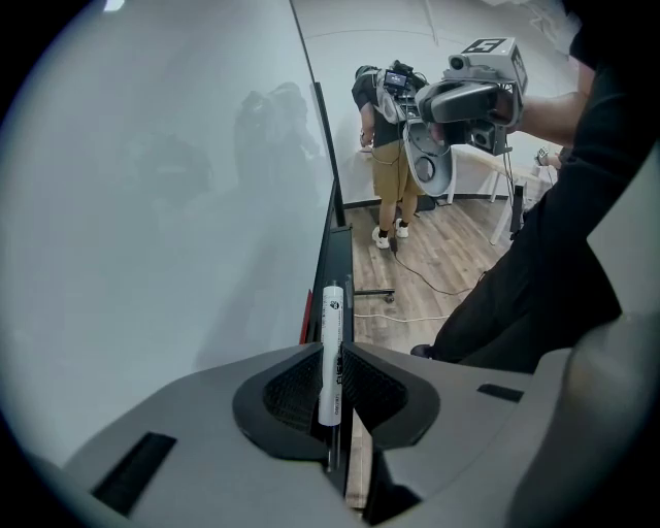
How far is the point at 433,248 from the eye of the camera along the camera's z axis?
48.18 inches

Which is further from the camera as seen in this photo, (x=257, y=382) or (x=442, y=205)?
(x=442, y=205)

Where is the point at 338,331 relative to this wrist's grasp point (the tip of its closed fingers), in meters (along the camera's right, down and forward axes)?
(-0.001, -0.002, 0.004)

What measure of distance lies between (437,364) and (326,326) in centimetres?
7.9

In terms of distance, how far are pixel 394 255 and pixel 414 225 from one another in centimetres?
50.4

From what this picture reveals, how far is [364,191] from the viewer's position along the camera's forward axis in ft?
5.730

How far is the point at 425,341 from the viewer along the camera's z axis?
2.566ft

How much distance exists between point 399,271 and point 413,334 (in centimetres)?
47.9

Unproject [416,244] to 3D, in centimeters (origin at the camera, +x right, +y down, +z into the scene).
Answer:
(77.7, -18.4, 127.9)

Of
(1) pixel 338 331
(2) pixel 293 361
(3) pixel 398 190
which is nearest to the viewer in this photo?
(2) pixel 293 361

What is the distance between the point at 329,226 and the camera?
0.988ft

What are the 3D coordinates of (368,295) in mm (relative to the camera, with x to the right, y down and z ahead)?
(275, 209, 1054)

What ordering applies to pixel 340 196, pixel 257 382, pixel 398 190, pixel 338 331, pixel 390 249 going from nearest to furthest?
pixel 257 382, pixel 338 331, pixel 340 196, pixel 398 190, pixel 390 249

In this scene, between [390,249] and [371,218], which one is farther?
[371,218]

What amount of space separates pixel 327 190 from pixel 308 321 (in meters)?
0.313

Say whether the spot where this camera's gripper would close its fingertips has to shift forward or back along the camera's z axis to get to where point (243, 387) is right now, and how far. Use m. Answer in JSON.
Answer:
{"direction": "back", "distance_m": 0.057}

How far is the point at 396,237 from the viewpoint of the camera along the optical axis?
1379mm

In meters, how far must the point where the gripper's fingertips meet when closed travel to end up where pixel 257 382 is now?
0.066

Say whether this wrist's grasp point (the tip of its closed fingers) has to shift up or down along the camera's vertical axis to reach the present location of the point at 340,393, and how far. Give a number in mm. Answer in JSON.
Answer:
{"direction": "down", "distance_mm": 42}

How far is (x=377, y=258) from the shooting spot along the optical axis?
1259 millimetres

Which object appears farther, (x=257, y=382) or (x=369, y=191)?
(x=369, y=191)

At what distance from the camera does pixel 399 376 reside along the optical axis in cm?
6.0

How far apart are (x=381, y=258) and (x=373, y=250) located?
111 millimetres

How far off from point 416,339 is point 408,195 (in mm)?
1046

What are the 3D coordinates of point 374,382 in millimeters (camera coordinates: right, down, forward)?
(25, 63, 70)

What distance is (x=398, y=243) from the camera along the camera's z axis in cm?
132.3

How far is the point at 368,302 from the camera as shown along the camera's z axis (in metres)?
1.018
